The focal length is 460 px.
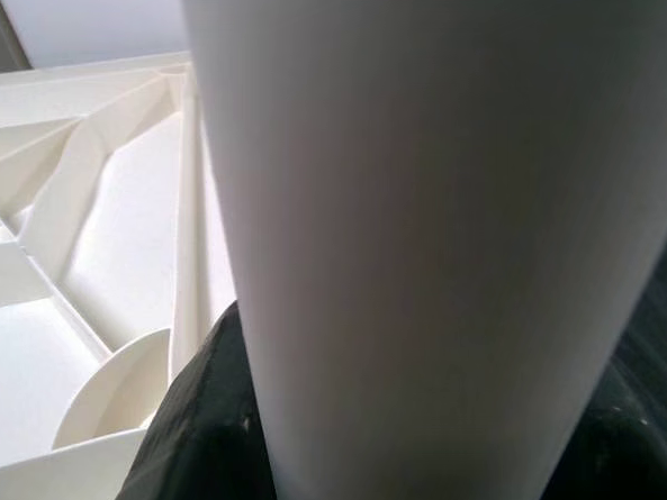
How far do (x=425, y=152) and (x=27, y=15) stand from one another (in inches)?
26.35

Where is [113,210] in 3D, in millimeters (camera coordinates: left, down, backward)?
(150, -27, -307)

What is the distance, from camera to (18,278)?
238 mm

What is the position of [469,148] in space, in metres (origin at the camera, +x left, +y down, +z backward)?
(-0.015, -0.011, -0.048)

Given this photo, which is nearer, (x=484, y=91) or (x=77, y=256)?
(x=484, y=91)

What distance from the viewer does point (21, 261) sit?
23.7 centimetres

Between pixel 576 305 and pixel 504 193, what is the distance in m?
0.02

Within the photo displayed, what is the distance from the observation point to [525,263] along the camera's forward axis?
5.4cm

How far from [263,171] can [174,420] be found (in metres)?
0.04

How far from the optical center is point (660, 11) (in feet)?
0.14

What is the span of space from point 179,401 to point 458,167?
4.8 cm

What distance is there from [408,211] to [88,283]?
0.24 metres

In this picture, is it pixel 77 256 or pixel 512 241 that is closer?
pixel 512 241

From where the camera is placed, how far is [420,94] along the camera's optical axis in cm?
4.6

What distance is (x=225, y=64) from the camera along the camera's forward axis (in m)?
0.05

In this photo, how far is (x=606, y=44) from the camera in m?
0.04

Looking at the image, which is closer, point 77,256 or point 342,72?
point 342,72

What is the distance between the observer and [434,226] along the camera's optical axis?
2.05 inches

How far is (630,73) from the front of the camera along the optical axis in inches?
1.78

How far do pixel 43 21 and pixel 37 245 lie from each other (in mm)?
433

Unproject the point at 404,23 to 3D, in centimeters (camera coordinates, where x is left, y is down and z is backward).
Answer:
(-0.7, -2.2, -4.4)
